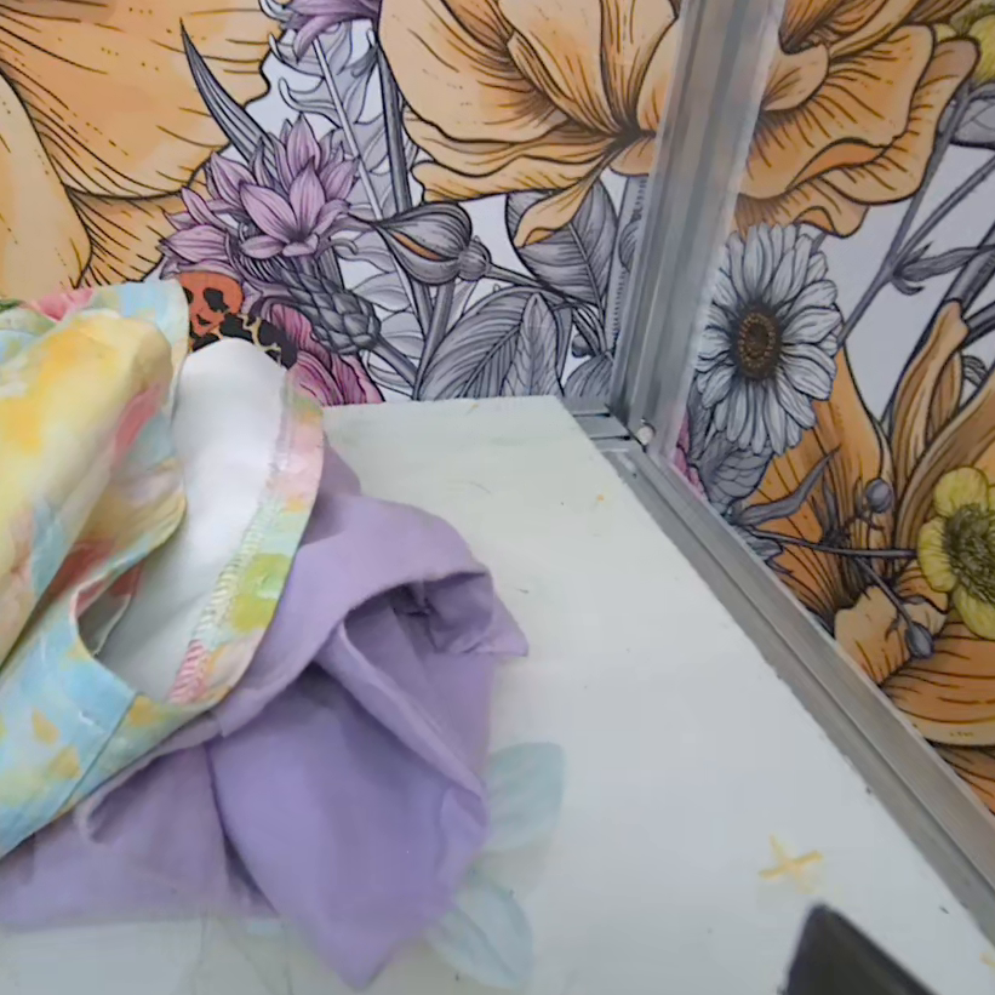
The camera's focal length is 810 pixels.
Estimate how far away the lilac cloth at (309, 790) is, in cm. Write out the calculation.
True size ≈ 7.5 cm
Endpoints: (211, 712), (451, 903)
Size in pixels = √((451 - 211)² + (903 - 712)²) = 307 px
Depth = focal length × true size / size in pixels = 810 × 7.5 / 307 = 19.8 cm
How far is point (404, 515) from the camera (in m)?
0.262
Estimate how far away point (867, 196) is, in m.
0.378
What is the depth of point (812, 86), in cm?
40.7
